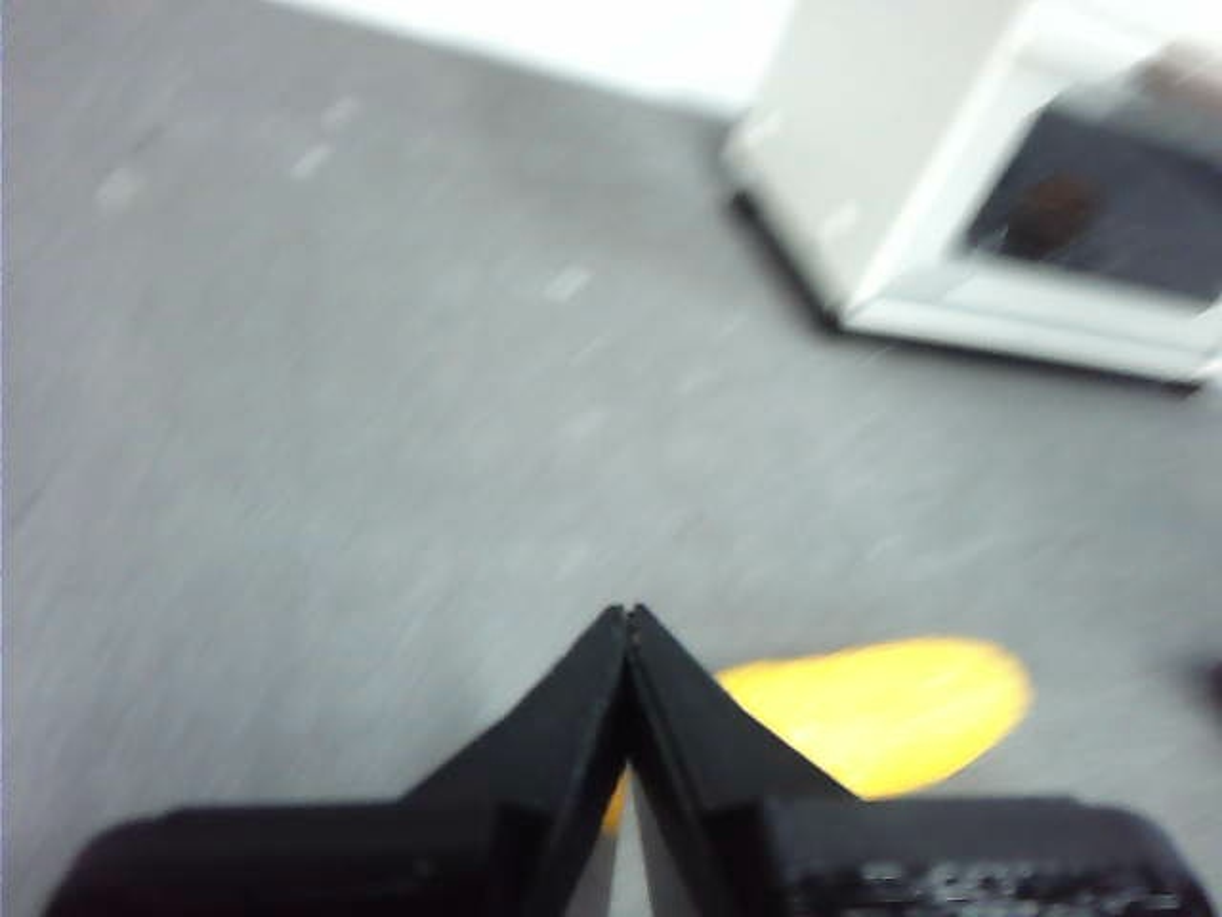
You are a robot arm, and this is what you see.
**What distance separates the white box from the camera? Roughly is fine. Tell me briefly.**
Looks like 46 cm.

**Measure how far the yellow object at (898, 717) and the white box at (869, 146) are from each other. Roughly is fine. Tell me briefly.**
My estimate is 33 cm.

